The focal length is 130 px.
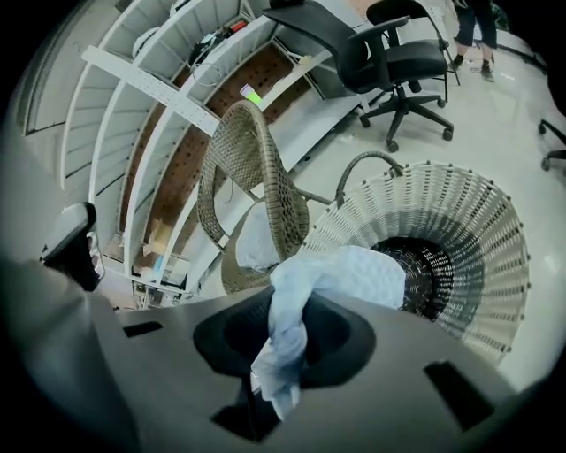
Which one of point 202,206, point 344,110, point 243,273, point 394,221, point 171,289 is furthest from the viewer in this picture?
point 171,289

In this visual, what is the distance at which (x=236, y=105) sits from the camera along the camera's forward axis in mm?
256

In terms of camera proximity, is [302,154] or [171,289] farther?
[171,289]

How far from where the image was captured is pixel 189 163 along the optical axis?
1.189 meters

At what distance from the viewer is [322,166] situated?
0.968m

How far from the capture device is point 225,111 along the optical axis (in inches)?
39.76

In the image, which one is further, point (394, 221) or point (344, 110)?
point (344, 110)

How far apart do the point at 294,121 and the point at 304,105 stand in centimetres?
22.6

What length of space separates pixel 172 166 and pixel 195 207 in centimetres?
57.1

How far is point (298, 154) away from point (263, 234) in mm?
816

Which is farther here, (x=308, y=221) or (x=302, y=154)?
(x=302, y=154)

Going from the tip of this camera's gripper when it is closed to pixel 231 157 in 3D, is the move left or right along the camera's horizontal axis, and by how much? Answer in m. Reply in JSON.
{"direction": "left", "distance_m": 0.207}

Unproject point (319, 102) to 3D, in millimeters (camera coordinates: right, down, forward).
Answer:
(348, -1330, 1140)

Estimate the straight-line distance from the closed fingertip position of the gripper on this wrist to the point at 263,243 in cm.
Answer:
24.0

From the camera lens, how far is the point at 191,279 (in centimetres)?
153.9

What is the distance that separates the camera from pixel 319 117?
0.976 m

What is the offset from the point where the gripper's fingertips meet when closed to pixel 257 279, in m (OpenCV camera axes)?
(-0.073, 0.095, 0.230)

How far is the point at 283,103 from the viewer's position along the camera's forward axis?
113.2 cm

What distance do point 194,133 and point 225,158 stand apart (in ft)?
3.681

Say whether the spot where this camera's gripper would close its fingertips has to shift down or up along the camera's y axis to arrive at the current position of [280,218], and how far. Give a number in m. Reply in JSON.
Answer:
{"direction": "up", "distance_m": 0.061}

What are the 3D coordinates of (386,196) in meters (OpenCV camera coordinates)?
(0.211, -0.057, 0.243)

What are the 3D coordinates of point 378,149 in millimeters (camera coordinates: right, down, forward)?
(564, -462, 680)

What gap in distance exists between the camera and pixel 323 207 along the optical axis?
847mm

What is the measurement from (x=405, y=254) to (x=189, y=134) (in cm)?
186.6

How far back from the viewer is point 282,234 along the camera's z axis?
213mm

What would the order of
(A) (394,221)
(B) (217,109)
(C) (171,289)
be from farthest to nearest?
1. (C) (171,289)
2. (B) (217,109)
3. (A) (394,221)

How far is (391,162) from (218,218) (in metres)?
1.725
